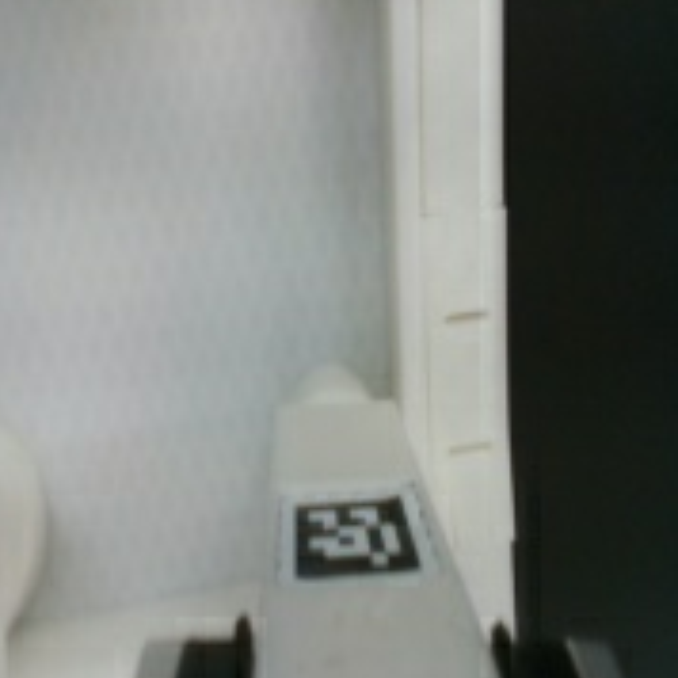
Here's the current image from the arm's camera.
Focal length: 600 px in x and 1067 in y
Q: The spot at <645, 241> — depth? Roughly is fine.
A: ~0.19 m
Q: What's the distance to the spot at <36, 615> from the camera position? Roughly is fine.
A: ~0.18 m
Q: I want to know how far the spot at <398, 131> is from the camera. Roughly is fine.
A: ~0.15 m
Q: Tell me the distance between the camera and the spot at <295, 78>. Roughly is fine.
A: ~0.18 m
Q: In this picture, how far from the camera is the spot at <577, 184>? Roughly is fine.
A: ~0.19 m
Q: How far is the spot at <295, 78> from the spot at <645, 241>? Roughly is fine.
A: ~0.11 m
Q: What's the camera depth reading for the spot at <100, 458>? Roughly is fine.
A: ~0.18 m
